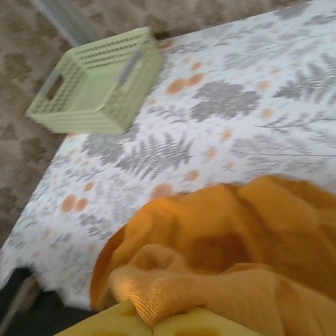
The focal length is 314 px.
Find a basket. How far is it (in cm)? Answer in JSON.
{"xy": [99, 80], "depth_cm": 78.0}
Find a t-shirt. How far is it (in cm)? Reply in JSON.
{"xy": [274, 240], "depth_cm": 30.5}
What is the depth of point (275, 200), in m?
0.320
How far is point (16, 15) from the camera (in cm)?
71.1
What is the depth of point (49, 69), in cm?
78.4
